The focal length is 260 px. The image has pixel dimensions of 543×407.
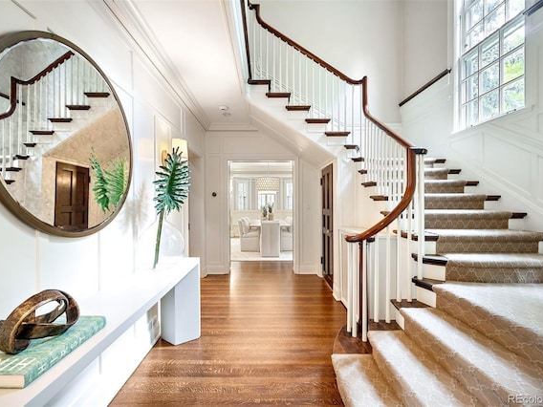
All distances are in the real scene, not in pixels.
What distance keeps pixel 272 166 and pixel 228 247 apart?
6.11m

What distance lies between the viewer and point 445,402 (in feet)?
4.29

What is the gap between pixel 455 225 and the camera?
9.32 feet

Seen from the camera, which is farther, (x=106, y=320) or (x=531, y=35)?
(x=531, y=35)

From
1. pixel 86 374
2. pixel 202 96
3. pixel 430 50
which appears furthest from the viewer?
pixel 430 50

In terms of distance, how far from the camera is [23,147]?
111 cm

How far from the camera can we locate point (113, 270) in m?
1.81

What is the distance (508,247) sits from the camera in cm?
250

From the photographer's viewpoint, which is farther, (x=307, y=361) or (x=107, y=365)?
(x=307, y=361)

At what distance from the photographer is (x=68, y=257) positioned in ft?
4.57

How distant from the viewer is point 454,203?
10.4 feet

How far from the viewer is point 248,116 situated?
14.2 ft

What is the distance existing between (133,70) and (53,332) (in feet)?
6.61

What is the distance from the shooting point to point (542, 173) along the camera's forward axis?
8.62ft

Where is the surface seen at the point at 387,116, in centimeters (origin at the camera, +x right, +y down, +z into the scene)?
(224, -169, 507)

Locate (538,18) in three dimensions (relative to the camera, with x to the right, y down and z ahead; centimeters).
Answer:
(265, -184, 266)

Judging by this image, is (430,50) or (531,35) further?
(430,50)

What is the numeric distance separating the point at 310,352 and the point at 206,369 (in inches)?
36.3

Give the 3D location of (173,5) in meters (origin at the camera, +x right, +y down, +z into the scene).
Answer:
(-0.70, -1.41, 1.82)

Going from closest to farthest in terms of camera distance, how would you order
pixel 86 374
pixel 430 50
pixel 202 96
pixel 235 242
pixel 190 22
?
pixel 86 374, pixel 190 22, pixel 202 96, pixel 430 50, pixel 235 242

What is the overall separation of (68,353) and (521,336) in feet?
6.89

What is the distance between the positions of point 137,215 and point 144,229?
17 centimetres

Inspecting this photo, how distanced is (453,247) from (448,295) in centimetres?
76
